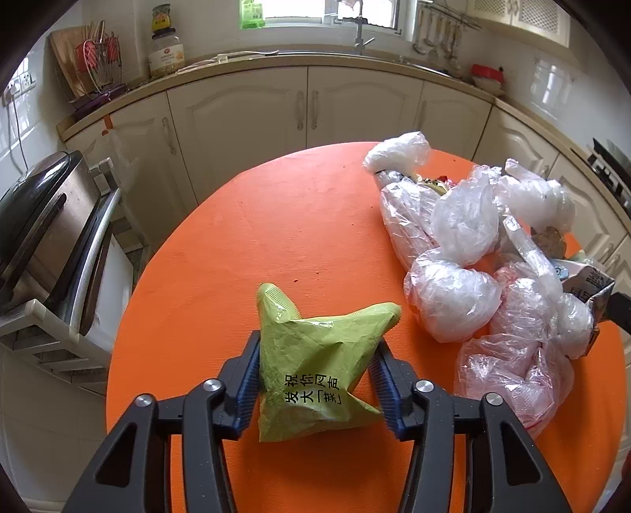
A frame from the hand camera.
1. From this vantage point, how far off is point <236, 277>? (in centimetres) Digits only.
19.8
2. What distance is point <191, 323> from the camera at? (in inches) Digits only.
6.7
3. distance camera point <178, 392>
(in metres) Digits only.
0.140
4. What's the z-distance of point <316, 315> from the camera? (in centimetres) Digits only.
18.3
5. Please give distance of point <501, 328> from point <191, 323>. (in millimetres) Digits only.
233
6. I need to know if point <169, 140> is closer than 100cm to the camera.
yes
